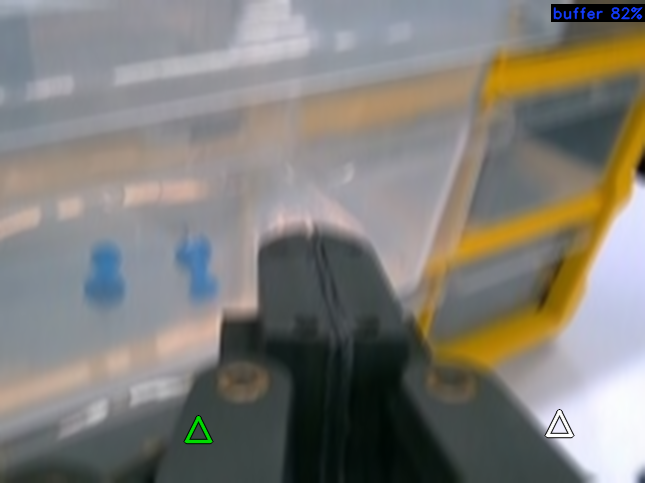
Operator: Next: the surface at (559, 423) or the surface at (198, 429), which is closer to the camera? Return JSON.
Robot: {"result": "surface at (198, 429)"}
